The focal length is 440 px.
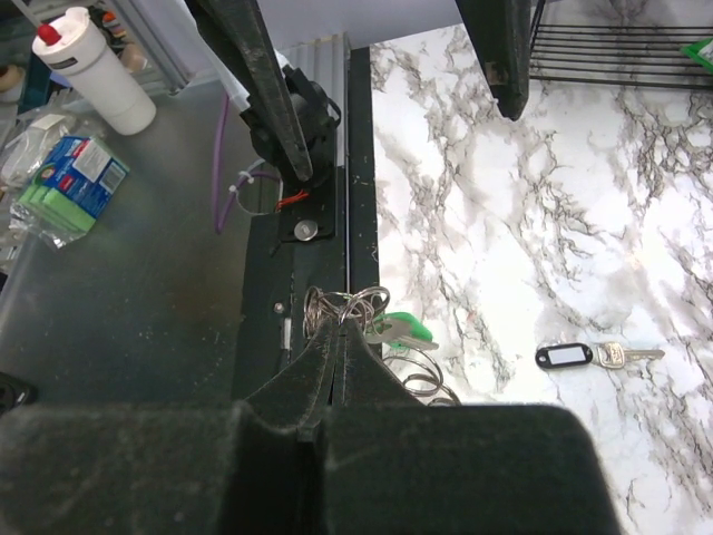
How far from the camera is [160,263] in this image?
568mm

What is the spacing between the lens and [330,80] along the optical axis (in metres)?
0.653

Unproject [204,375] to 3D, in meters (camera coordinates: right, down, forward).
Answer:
(-0.170, 0.115, 0.477)

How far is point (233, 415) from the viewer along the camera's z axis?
1.43 inches

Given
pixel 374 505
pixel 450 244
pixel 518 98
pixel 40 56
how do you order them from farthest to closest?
pixel 40 56, pixel 450 244, pixel 518 98, pixel 374 505

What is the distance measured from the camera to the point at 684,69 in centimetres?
50.9

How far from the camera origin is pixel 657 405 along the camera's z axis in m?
0.363

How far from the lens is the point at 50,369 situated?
1.740ft

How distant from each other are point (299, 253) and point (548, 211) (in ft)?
0.934

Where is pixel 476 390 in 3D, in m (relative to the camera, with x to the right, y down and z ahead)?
(0.108, 0.112, 0.403)

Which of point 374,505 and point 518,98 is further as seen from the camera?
point 518,98

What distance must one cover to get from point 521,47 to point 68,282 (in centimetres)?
65.0

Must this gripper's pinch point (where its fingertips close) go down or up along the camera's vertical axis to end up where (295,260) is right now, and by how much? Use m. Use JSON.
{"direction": "up", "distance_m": 0.031}

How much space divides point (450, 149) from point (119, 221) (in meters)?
0.472

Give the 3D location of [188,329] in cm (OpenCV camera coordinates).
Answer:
(-20.0, 7.0, 51.0)

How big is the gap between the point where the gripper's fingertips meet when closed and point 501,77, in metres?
0.095

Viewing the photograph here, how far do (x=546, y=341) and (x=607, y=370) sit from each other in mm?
55

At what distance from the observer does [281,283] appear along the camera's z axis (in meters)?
0.509

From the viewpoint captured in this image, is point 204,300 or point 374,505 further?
point 204,300

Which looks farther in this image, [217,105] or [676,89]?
[217,105]

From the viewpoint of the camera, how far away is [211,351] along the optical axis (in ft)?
1.603

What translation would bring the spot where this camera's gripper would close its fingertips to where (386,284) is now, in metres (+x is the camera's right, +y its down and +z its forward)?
(0.035, -0.003, 0.329)

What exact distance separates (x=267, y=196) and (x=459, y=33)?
14.75 inches

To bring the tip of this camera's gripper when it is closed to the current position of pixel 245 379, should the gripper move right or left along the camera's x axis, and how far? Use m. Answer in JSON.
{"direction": "left", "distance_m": 0.115}

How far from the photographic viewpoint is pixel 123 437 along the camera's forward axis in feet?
0.106

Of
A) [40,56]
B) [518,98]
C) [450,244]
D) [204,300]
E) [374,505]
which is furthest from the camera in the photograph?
[40,56]

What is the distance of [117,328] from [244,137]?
315mm
